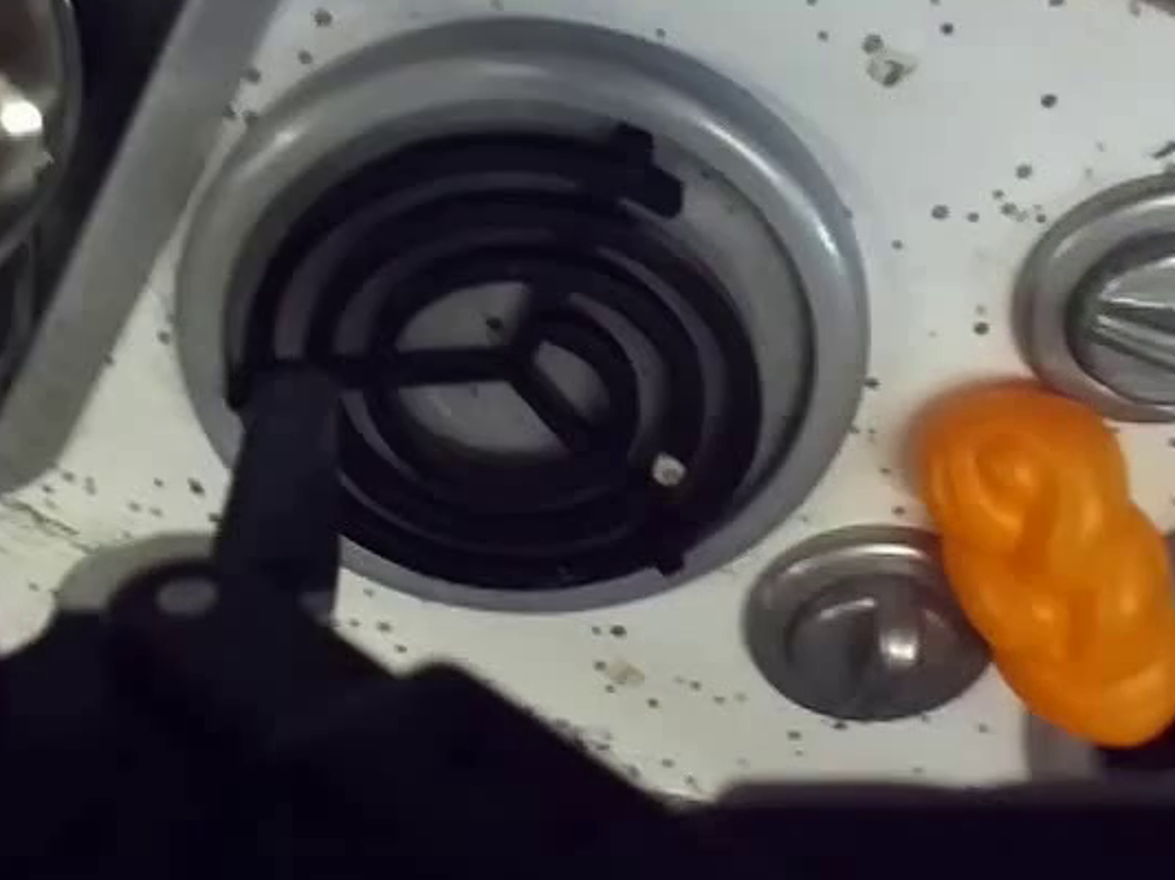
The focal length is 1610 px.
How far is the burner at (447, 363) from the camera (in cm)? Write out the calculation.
True size ≈ 10.3 cm
Edges: (233, 375), (758, 348)
Size in pixels = √((758 − 233)² + (375 − 348)²) = 526 px
Distance = focal length × true size / size in pixels = 1610 × 10.3 / 526 = 31.5 cm
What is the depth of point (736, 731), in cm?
37.8
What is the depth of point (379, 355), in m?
0.318
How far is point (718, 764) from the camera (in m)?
0.385
